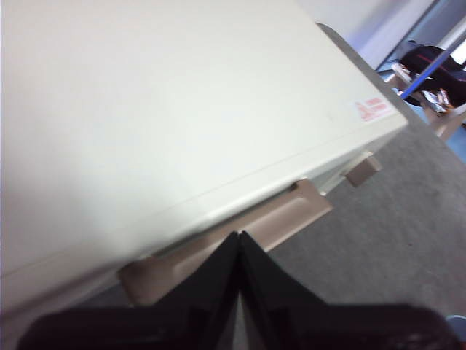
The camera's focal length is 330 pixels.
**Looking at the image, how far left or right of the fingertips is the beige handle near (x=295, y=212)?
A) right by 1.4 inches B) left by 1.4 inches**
A) right by 1.4 inches

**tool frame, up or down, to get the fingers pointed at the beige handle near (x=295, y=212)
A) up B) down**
B) down

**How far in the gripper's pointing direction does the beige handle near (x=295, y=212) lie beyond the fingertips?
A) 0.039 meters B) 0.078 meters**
B) 0.078 meters

